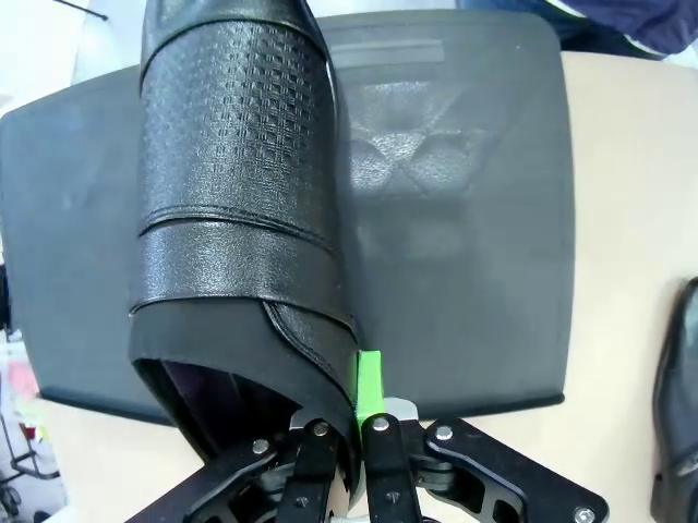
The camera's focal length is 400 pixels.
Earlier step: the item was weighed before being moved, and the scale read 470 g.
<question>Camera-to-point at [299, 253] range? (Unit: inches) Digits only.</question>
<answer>4.3</answer>
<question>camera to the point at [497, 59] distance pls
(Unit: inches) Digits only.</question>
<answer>7.6</answer>
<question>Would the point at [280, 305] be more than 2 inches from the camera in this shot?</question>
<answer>Yes.</answer>
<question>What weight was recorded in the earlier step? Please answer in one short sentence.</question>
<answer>The recorded weight was 470 g.</answer>
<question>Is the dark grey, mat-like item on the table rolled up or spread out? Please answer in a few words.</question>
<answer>Spread out</answer>
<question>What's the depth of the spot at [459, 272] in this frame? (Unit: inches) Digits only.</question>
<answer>8.7</answer>
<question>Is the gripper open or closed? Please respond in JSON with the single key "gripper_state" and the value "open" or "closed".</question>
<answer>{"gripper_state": "closed"}</answer>
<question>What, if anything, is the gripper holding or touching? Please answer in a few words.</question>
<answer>A black leather shoe</answer>
